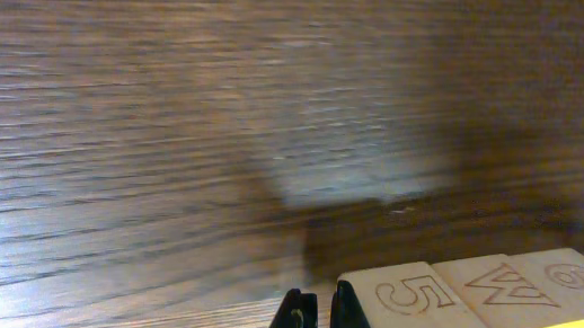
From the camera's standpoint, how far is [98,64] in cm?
7.2

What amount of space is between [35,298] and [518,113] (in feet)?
0.433

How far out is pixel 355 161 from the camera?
3.67 inches

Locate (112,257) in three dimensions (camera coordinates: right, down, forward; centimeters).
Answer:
(-4.2, 2.2, 8.7)

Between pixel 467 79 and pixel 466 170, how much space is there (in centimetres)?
2.6

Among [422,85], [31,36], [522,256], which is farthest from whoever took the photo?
[522,256]

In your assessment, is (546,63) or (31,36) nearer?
(31,36)

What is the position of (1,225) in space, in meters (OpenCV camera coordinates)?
(-0.061, 0.013, 0.079)

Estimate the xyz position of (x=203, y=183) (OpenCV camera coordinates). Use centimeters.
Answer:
(-2.0, 0.5, 8.6)

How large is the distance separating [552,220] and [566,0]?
0.070 m

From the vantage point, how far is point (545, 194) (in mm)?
114

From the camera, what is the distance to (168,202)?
0.280ft

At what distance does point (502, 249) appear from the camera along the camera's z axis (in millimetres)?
118

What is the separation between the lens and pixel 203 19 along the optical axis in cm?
7.4

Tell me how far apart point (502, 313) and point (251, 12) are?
97 millimetres

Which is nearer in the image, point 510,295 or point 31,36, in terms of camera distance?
point 31,36

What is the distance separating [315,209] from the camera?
0.095 metres

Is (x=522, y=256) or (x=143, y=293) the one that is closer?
(x=143, y=293)

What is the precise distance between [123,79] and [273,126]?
32mm

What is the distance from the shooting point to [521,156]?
106 mm

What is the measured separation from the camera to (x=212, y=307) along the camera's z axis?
99 mm

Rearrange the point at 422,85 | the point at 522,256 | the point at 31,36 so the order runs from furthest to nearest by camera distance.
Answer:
1. the point at 522,256
2. the point at 422,85
3. the point at 31,36
